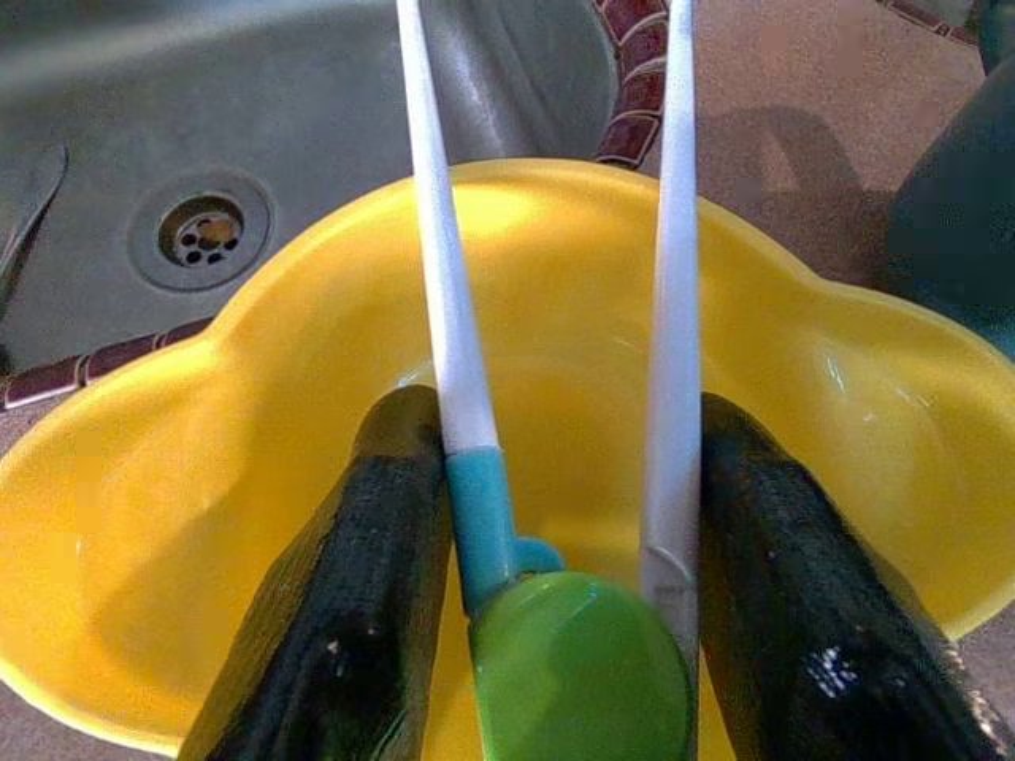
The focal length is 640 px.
Prompt: If someone dragged the drain to the yellow bowl @ (160, 490), would that drag bring the object closer to the camera or farther from it?
Response: closer

Prompt: Against the drain, is the yellow bowl @ (160, 490) down or up in the picture?
Response: down

Prompt: With an aperture of 10 centimetres, is the gripper wide enough for the drain? Yes or no?
Response: yes

Prompt: Would the yellow bowl @ (160, 490) need to be nudged right or left to be horizontally centred in the image?
Response: right

